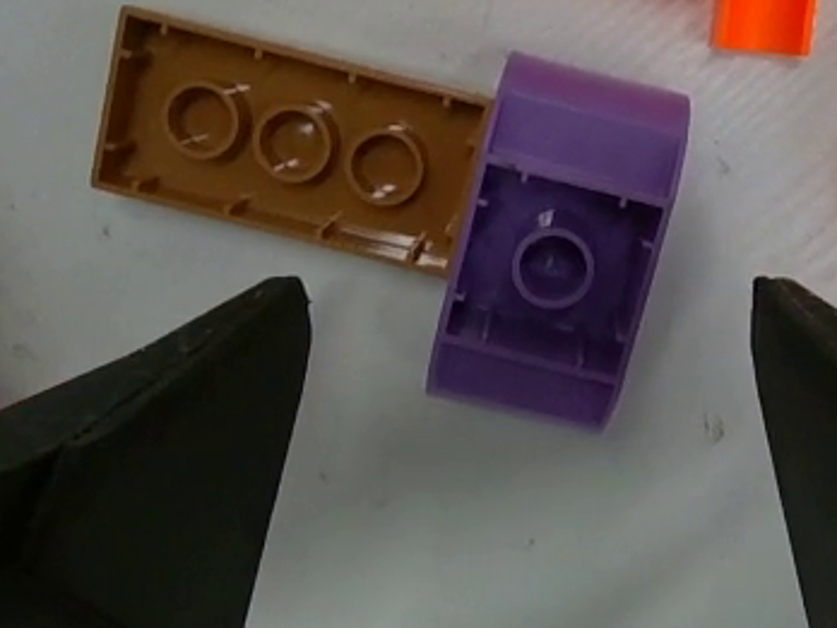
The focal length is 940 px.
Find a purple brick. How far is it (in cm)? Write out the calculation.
Position in the image: (578, 181)
Edge pixels: (517, 409), (603, 79)
Size in pixels = √((603 − 517)² + (409 − 79)²) = 341 px
True size ≈ 5.7 cm
Depth = focal length × true size ÷ size in pixels = 940 × 5.7 ÷ 341 = 15.7 cm
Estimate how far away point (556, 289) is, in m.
0.155
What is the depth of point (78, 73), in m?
0.168
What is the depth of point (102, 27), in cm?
16.7
